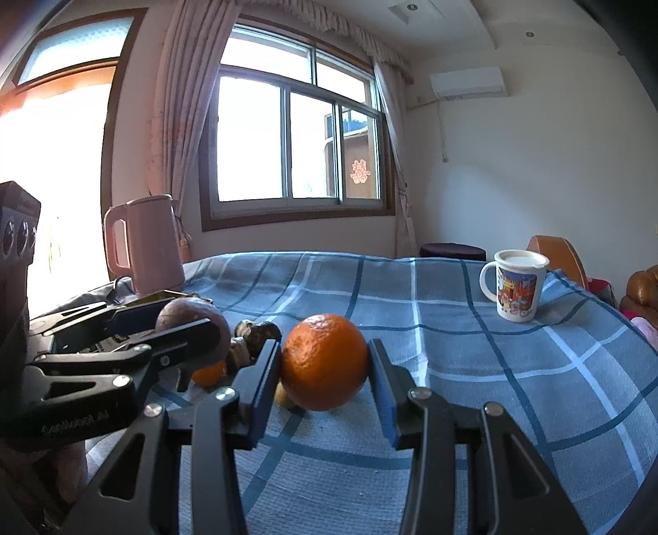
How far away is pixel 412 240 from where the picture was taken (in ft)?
7.98

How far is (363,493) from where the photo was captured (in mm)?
111

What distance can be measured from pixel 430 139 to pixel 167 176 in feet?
8.06

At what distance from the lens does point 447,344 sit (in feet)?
0.89

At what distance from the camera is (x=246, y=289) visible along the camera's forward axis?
487 mm

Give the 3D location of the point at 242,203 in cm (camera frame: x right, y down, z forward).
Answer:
(-47.0, -46.3, 139.8)

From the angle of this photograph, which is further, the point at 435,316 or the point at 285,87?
the point at 285,87

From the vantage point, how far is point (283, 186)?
1608 mm

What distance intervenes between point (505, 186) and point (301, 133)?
1.88m

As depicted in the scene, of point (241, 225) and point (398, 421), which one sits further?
point (241, 225)

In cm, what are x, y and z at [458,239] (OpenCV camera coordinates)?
(139.5, -42.9, 227.4)

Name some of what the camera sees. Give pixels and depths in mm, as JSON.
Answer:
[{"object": "blue plaid tablecloth", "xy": [473, 370], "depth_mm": 216}]

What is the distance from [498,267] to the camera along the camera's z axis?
1.045ft

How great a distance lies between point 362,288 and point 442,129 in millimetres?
2536

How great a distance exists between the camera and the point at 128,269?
18.07 inches

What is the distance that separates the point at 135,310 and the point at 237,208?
137.6 centimetres

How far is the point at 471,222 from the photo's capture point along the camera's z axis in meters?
2.12
